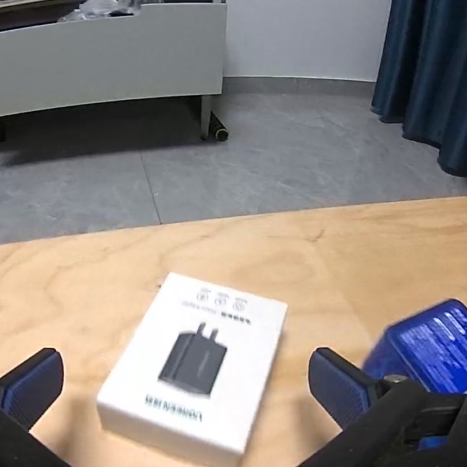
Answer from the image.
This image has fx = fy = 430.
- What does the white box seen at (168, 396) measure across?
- ~0.051 m
